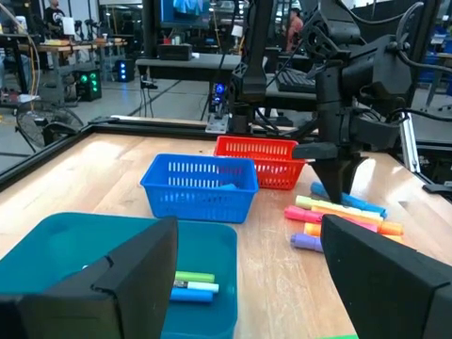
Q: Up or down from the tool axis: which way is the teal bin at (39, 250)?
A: Down
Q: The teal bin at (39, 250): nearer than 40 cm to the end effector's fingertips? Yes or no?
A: Yes
